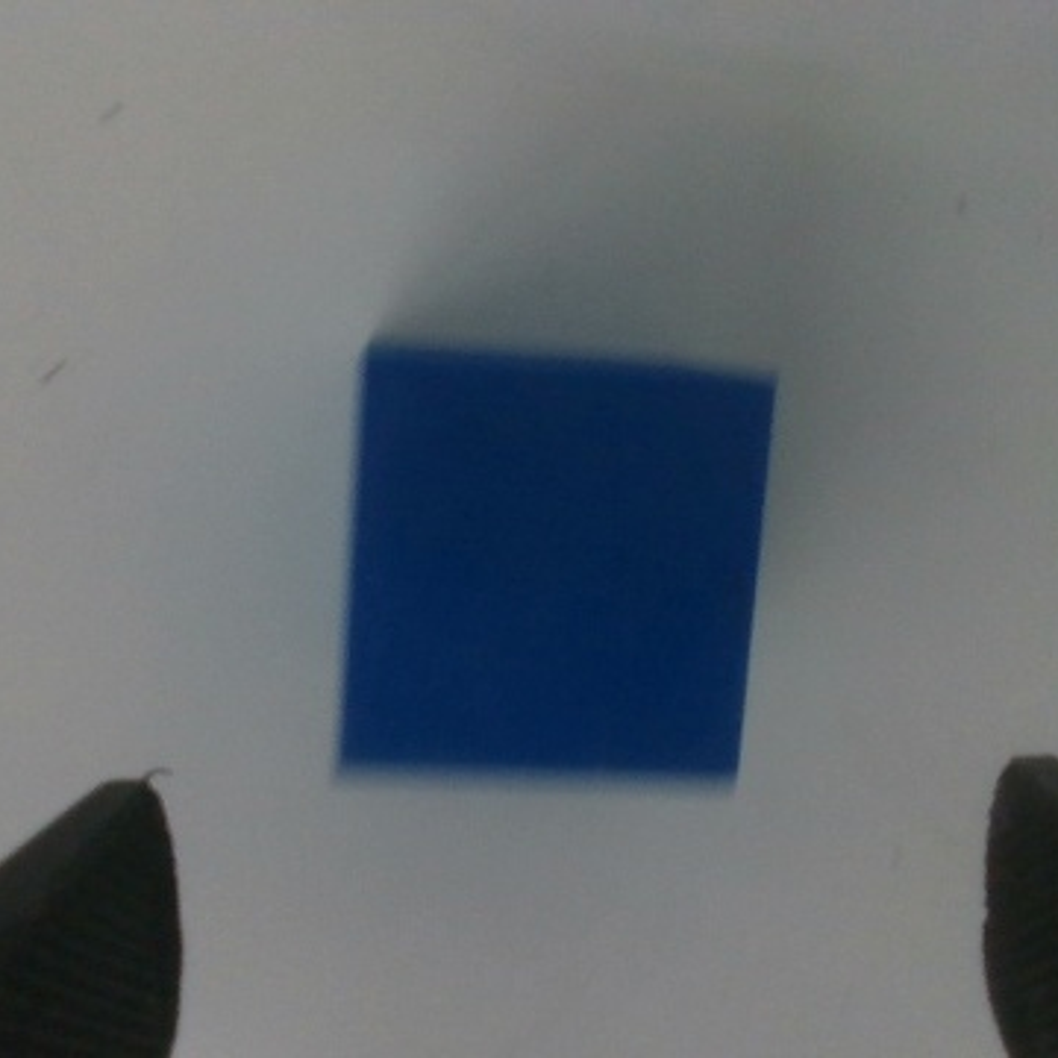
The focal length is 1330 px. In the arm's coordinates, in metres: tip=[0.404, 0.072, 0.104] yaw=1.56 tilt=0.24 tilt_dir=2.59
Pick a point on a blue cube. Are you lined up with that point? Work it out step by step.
Blue cube: at (556, 565)
Where the gripper would land: (533, 713)
Offset right in the picture: about 0.004 m
Offset up in the picture: about 0.017 m
Picture right, in the arm's axes = (cos(yaw), sin(yaw)) = (cos(1.56), sin(1.56)) = (0.011, 1.000)
Picture up, in the arm's axes = (-sin(yaw), cos(yaw)) = (-1.000, 0.011)
Move = offset right * picture right + offset up * picture up = 0.004 * (0.011, 1.000) + 0.017 * (-1.000, 0.011) = (-0.017, 0.004) m
Target = tip + move = (0.404, 0.072) + (-0.017, 0.004) = (0.387, 0.076) m
Length of the move = sqrt((-0.017)^2 + 0.004^2) = 0.017 m
Lined up (within 0.02 m)? 0.017 < 0.02, so yes
